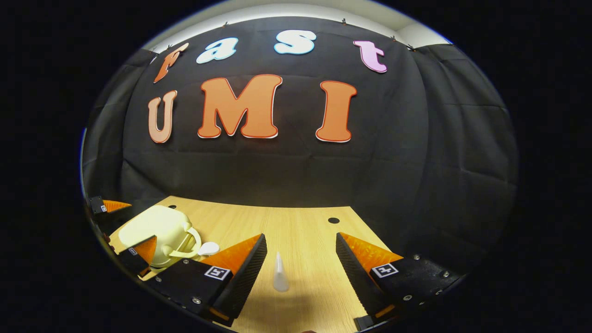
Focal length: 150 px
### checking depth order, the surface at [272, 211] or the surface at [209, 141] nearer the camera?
The surface at [209, 141].

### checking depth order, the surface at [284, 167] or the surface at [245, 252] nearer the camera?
The surface at [245, 252].

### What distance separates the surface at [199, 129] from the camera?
52.5 cm.

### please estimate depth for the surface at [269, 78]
48.6 cm.

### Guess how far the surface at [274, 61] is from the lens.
46.0 cm.

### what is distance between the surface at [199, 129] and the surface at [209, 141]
8.4 cm.

